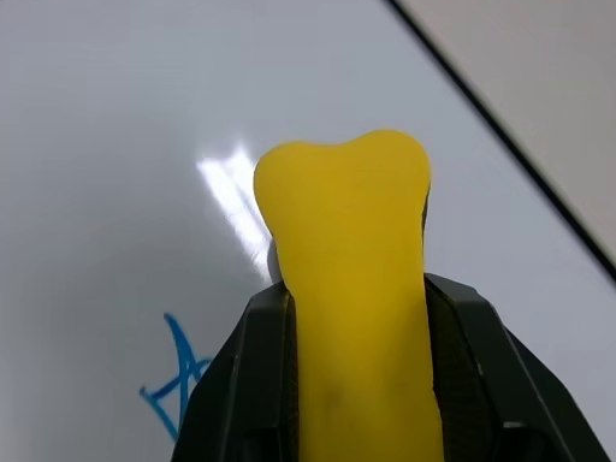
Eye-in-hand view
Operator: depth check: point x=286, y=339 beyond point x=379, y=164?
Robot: No.
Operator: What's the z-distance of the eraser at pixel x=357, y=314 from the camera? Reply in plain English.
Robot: Looking through the camera, the eraser at pixel x=357, y=314 is about 3.5 inches away.
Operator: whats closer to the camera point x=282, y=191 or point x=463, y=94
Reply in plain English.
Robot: Depth-wise, of point x=282, y=191 and point x=463, y=94, the nearer is point x=282, y=191.
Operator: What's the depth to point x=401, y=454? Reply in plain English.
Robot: The camera sees point x=401, y=454 at a depth of 3.2 inches.
